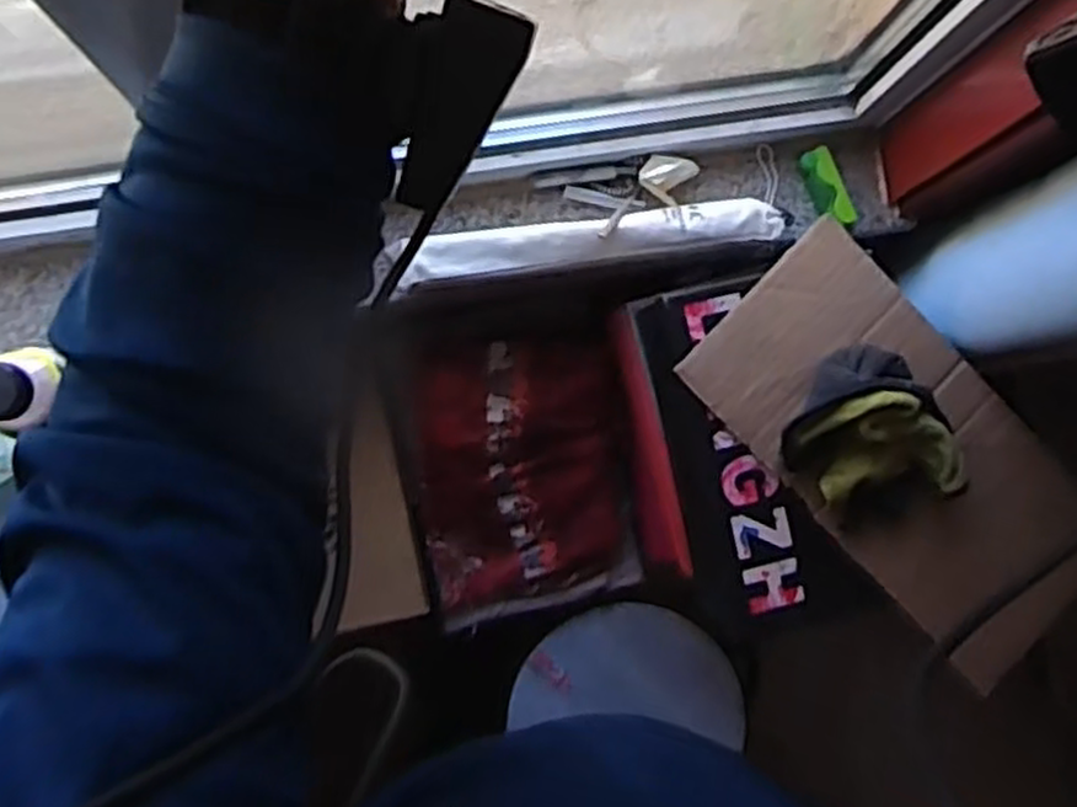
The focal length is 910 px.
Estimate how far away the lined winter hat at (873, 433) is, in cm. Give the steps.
Endpoints: (780, 459), (947, 419)
Real size: about 13.9 cm
Size in pixels = sqrt((947 - 780)^2 + (459 - 419)^2) = 172 px
Depth = focal length * real size / size in pixels = 910 * 13.9 / 172 = 73.5 cm
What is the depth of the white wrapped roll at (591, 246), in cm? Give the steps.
Endpoints: (406, 267), (782, 211)
Real size: about 34.1 cm
Size in pixels = sqrt((782 - 406)^2 + (267 - 211)^2) = 380 px
Depth = focal length * real size / size in pixels = 910 * 34.1 / 380 = 81.7 cm
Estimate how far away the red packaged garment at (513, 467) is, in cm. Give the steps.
Endpoints: (525, 339), (525, 611)
Real size: about 29.3 cm
Size in pixels = 611 - 339 = 272 px
Depth = focal length * real size / size in pixels = 910 * 29.3 / 272 = 98.0 cm
